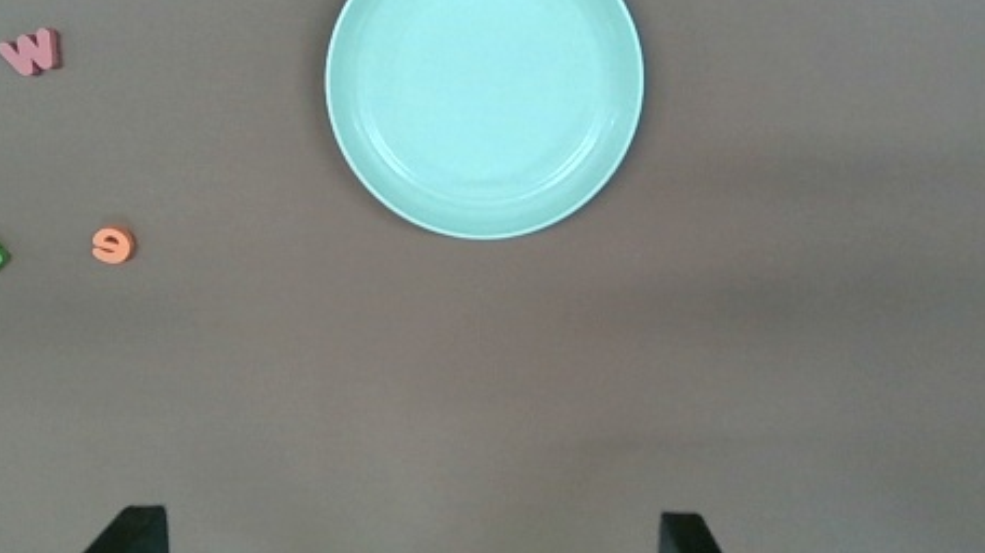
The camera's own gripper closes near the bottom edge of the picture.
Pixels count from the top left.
With the gripper as reference, the blue plate at pixel (482, 57) sits to the right.
In this camera frame, the fingers aim at the blue plate at pixel (482, 57) once they move up.
From the lens, the blue plate at pixel (482, 57) is about 54 centimetres away.
